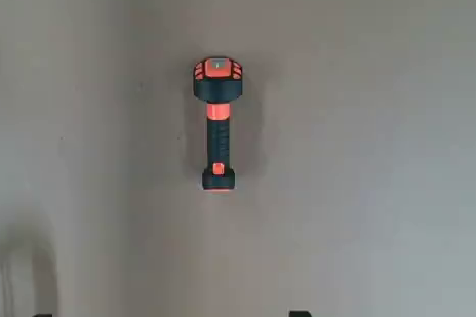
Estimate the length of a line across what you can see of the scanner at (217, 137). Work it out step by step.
Actual size: about 19.0 cm
Edge pixels: (217, 56), (217, 189)
Apparent size = 189 - 56 = 133 px
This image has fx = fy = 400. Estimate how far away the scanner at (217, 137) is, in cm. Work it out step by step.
Distance from the camera = focal length * actual size / apparent size = 400 * 19.0 / 133 = 57.1 cm
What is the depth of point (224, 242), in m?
0.647
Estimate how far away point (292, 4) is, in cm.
58.5
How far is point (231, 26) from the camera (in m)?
0.595
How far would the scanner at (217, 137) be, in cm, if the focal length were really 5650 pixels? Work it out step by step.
Distance from the camera = focal length * actual size / apparent size = 5650 * 19.0 / 133 = 807.1 cm
